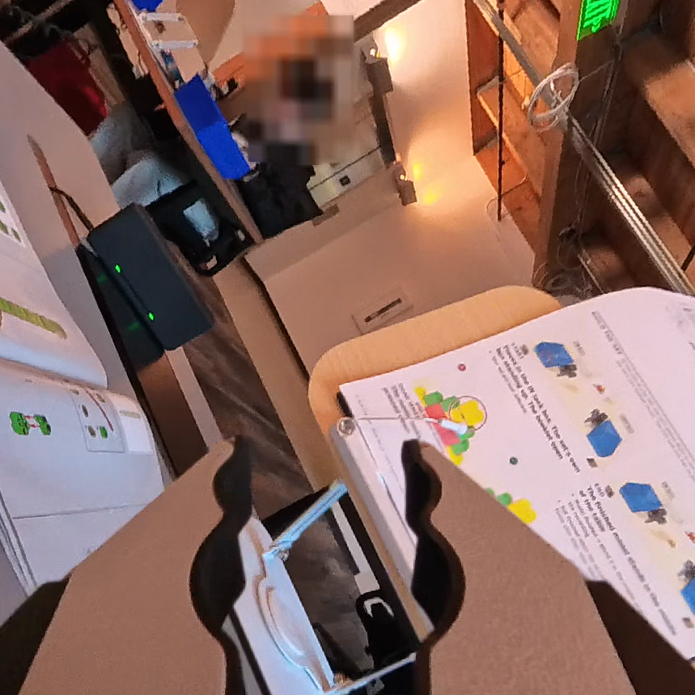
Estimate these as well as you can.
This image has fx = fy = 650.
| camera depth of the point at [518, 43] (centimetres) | 531.1 |
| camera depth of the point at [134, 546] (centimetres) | 9.5 |
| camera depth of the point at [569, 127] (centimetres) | 500.2 |
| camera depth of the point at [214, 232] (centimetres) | 299.0 |
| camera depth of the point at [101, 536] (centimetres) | 34.7 |
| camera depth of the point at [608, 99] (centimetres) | 519.5 |
